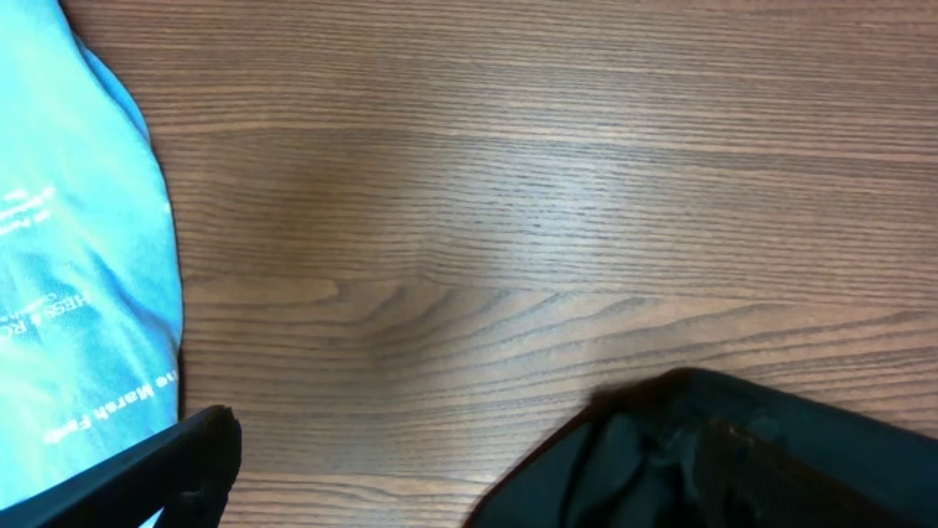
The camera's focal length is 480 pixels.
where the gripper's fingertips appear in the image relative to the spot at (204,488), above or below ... above
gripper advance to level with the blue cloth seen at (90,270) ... 0.163m
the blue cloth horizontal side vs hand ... left
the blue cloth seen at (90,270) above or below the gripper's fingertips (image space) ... above
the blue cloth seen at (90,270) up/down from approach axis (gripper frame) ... down: 0.046m
